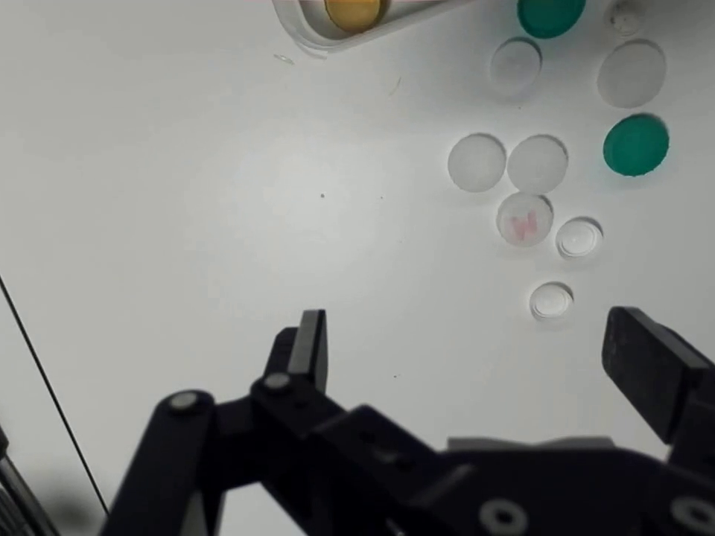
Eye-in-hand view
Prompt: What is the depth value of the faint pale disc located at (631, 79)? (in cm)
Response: Approximately 33.4 centimeters

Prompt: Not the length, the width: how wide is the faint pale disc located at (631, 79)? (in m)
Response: Approximately 0.041 meters

